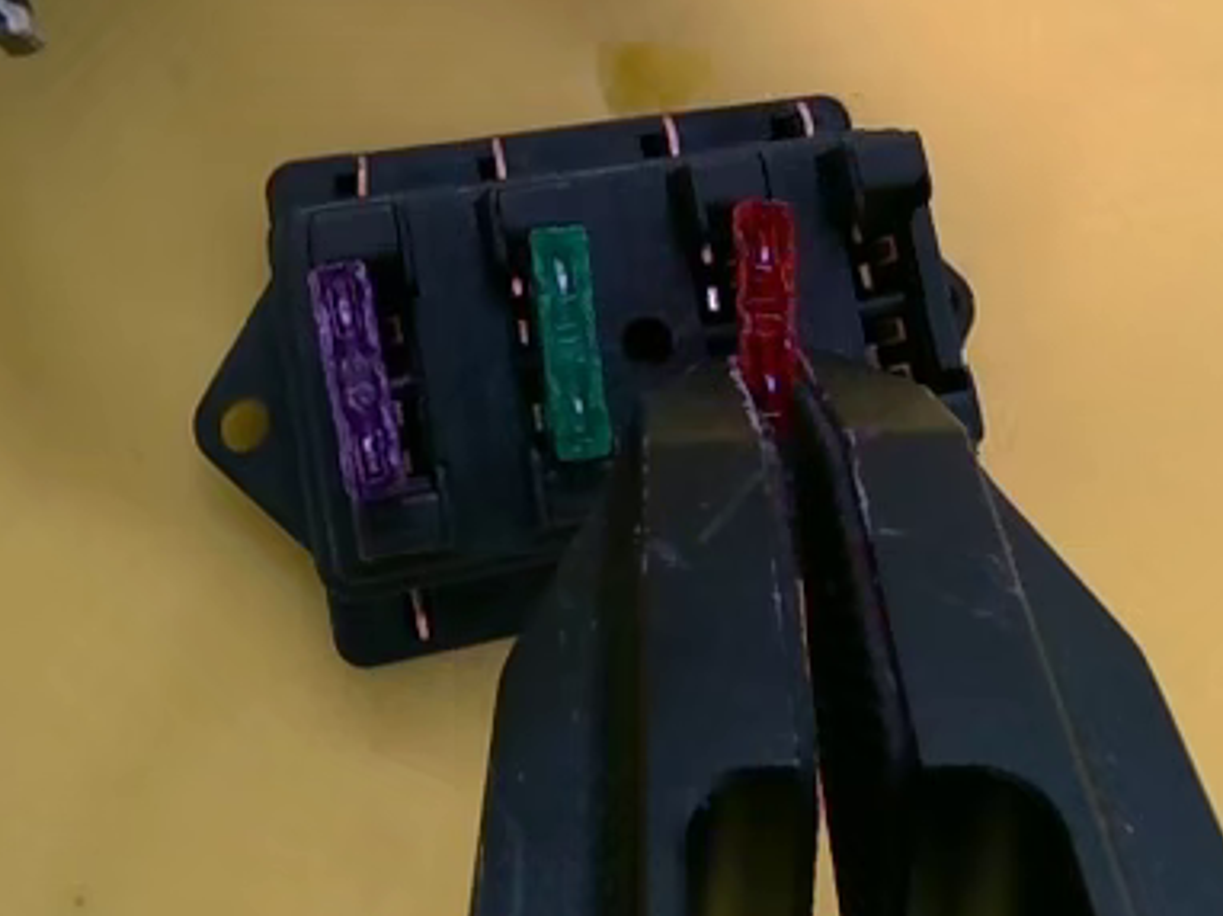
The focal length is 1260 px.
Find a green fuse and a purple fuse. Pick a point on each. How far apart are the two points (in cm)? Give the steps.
Green fuse: at (571, 341), depth ≈ 12.4 cm
Purple fuse: at (356, 389), depth ≈ 12.2 cm
Gap across the image ≈ 2.1 cm
Depth gap = 12.4 - 12.2 = 0.2 cm
Distance = √(gap across the image² + depth gap²) = √(2.1² + 0.2²) = 2.1 cm
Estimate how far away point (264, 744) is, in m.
0.123
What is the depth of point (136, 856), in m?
0.118
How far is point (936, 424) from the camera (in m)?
0.079
